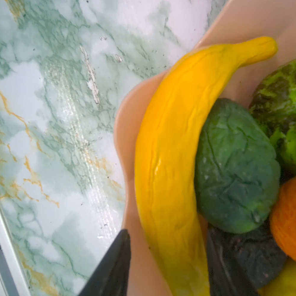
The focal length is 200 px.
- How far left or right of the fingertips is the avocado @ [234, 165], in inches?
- right 1.4 in
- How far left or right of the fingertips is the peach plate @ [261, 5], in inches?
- right 2.1 in
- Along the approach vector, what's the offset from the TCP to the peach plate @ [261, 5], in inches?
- 2.5 in
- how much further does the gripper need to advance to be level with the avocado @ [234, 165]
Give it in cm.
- 2.0 cm
